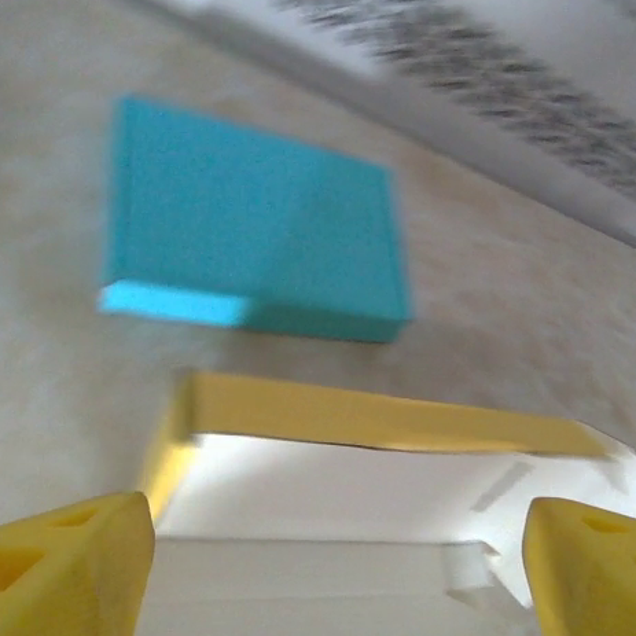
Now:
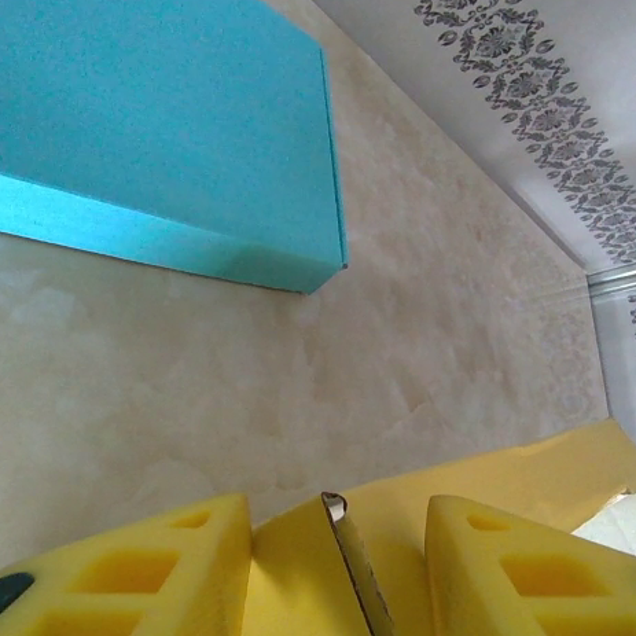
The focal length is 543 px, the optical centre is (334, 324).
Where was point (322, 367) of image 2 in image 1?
[404, 396]
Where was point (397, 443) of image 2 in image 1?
hidden
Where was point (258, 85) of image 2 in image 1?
[334, 208]
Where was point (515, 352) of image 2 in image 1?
[631, 384]
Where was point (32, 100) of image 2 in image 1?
[195, 250]
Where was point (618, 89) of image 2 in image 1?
out of view
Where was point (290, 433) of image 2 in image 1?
hidden
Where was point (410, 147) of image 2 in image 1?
[490, 219]
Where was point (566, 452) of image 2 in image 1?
[514, 423]
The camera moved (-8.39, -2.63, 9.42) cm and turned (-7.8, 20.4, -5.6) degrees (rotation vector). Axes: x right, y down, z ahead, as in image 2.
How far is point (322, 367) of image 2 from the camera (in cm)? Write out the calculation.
Same point in image 1: (404, 396)
Lens distortion: small
Corrected for the turn = (404, 396) rotated by (7.8, -20.4, 5.6) degrees = (204, 319)
Disparity in x = 204 - 322 = -118 px
Pixels from centre = 204 - 334 = -130 px
Depth = (focal length · move right - pixels from centre · move ahead) / disparity = (543 · (-8.39) - (-130) · 9.42) / (-118) = (-4555.77 - (-1224.6)) / (-118) = -3331.17 / (-118) = 28.2 cm
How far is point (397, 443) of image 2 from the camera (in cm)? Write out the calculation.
Same point in image 1: hidden, so can't triangulate
Depth ≈ 32.5 cm
